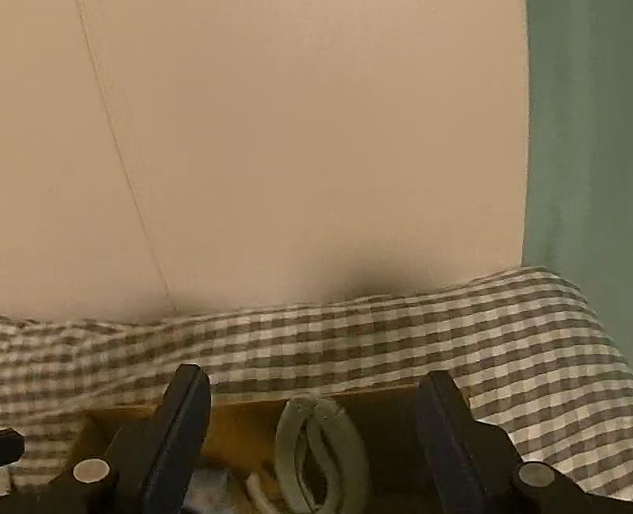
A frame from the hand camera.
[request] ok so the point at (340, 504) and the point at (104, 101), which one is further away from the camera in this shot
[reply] the point at (104, 101)
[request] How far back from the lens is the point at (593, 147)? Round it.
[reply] 37 cm
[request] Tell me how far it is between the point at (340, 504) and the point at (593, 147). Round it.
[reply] 34 cm
